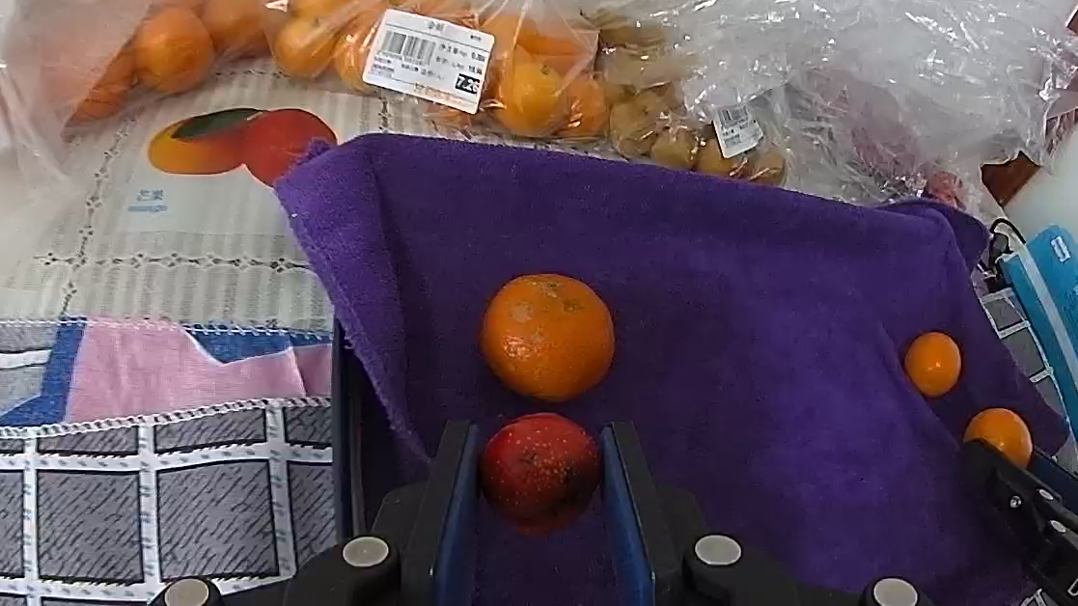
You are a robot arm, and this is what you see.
From the camera's view, relative to the small red fruit at (539, 469), the purple towel at (765, 312) is on the right.
Compared with the small red fruit at (539, 469), the purple towel at (765, 312) is, in distance from the camera, farther.
Sliding the small red fruit at (539, 469) over to the purple towel at (765, 312) would move it in the image in this vertical direction: up.
